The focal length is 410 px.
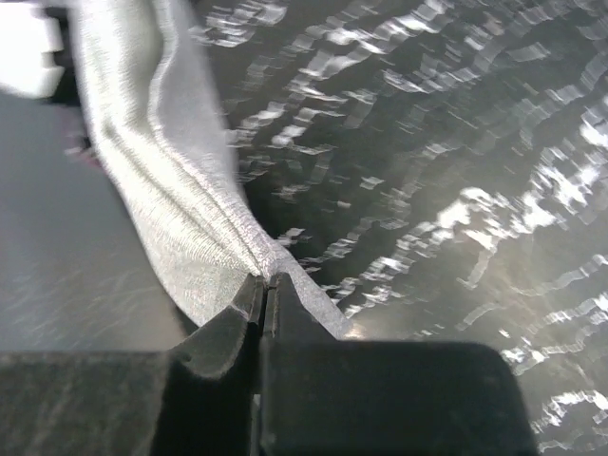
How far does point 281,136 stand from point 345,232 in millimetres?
123

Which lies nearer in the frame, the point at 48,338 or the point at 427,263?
the point at 427,263

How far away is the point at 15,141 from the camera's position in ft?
1.796

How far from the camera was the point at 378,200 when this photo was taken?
40.4 cm

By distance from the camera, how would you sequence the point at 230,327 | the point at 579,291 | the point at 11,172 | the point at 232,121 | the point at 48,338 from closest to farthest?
the point at 230,327 < the point at 579,291 < the point at 232,121 < the point at 48,338 < the point at 11,172

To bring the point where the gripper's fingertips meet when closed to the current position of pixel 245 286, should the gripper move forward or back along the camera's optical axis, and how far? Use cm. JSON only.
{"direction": "back", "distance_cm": 2.4}

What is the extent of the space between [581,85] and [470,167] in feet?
0.372

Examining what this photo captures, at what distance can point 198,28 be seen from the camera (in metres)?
0.478

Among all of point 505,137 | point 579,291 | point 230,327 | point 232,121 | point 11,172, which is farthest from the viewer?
point 11,172

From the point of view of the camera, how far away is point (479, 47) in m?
0.388

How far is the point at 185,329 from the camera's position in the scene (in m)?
0.451

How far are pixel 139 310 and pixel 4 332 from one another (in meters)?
0.222

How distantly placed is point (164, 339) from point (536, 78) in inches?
17.92

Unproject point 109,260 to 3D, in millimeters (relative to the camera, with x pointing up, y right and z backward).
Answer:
(-40, -235, -488)

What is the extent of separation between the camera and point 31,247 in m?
0.526

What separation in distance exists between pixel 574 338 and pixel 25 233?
0.631 metres

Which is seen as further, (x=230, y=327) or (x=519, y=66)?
(x=519, y=66)

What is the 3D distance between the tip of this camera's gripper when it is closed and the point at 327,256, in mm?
268

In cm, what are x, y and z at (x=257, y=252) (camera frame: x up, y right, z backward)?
(-0.9, -1.8, -15.6)

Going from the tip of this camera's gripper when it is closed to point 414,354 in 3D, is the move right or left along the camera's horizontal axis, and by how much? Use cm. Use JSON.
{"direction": "right", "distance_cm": 2.2}

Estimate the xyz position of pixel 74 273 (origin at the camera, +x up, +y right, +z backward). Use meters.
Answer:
(-0.056, -0.287, -0.502)

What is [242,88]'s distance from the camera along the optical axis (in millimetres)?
455

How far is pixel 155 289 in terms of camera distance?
466 mm

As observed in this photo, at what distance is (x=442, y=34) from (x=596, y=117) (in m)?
0.154

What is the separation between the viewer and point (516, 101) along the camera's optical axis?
37.6 centimetres

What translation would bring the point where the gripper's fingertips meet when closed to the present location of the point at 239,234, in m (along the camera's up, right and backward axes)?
(0.017, -0.012, -0.012)

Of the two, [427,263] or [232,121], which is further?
[232,121]
